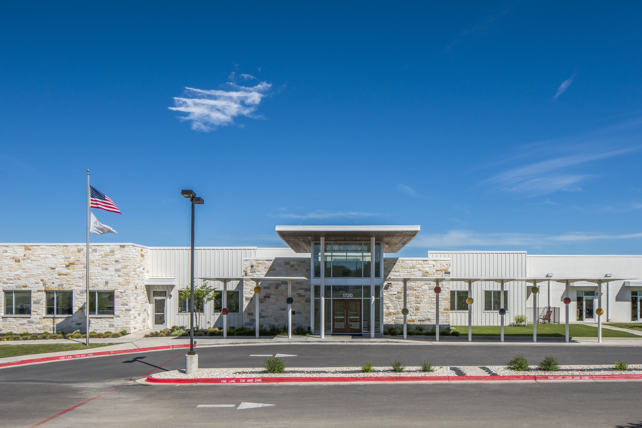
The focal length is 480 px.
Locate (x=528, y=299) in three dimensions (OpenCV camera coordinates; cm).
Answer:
(1647, 679, 3721)

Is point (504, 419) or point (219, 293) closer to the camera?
point (504, 419)

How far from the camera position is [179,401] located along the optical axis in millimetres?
13313

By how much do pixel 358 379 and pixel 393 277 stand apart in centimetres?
1458

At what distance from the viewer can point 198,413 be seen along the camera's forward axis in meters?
11.9

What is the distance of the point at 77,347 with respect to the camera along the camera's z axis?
80.7ft

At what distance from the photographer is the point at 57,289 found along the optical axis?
30.8 metres

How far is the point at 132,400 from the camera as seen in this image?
13.5m

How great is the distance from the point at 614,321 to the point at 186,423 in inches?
1500

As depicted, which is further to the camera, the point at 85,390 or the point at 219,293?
the point at 219,293

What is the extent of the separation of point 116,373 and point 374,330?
15093mm

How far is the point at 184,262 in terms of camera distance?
108 feet

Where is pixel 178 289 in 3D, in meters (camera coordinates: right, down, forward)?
(-9.57, 5.12, 32.86)

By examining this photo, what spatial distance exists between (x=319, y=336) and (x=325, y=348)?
16.2 feet

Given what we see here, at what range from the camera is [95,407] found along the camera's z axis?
41.9 feet

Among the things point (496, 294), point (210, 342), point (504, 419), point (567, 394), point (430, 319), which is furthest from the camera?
point (496, 294)

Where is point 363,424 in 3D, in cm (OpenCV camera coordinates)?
(95, 473, 1066)

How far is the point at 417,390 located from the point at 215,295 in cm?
2048

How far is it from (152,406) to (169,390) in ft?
7.01

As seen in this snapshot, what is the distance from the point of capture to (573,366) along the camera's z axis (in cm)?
1759

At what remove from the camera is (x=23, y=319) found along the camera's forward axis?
101ft

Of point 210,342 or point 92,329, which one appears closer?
point 210,342

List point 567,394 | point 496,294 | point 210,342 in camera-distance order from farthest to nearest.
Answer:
point 496,294, point 210,342, point 567,394
